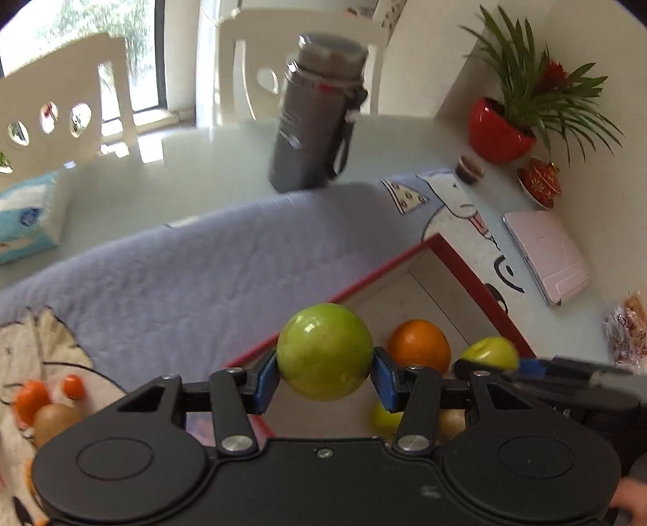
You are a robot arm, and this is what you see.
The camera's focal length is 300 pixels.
**Measure the width of the green apple seen at (324,347) from the image. Tell me briefly.**
That'd be about 0.041 m.

**In this picture, how far from the camera is the yellow-green fruit seen at (385,422)? Tell me briefly.**
0.201 m.

**Which of these is closer to the viewer: the grey bottle seen at (324,88) or the green apple seen at (324,347)? Tell me briefly.**
That's the green apple.

**Estimate the distance that separates the green apple seen at (324,347) and the yellow-green fruit seen at (385,422). Tell me briefly.**
Roughly 0.121 m.

